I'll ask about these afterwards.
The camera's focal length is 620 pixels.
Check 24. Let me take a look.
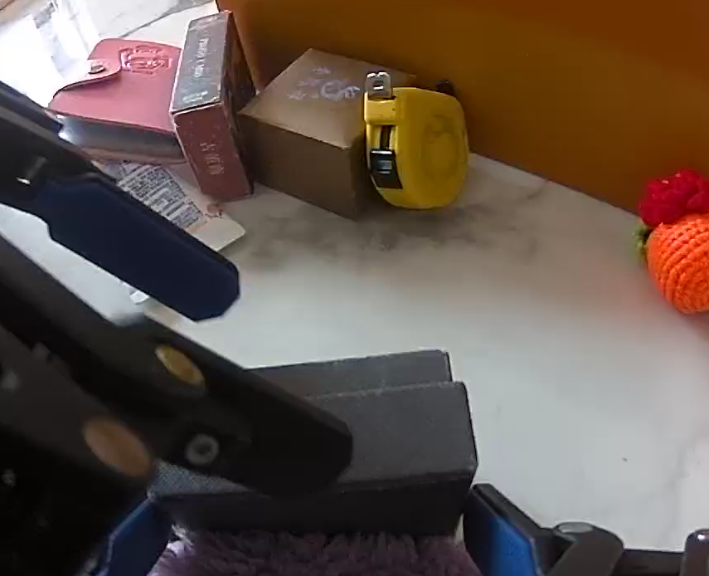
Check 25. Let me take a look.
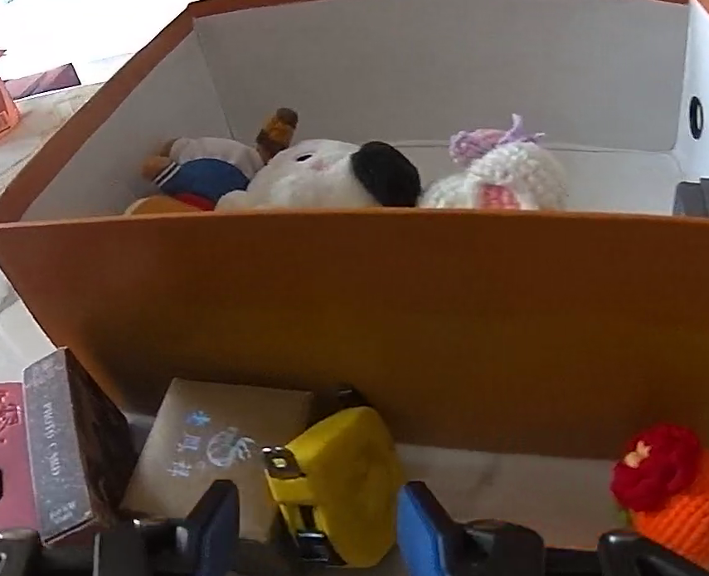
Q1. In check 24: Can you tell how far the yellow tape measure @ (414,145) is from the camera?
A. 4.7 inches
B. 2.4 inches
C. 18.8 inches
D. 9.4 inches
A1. D. 9.4 inches

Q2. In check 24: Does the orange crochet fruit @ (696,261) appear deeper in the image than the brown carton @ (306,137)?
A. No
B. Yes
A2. A. No

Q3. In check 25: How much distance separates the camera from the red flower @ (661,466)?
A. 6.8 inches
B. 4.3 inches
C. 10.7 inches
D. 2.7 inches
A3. A. 6.8 inches

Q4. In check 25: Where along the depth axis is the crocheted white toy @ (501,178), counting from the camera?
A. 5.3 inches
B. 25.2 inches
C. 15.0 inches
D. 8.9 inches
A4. D. 8.9 inches

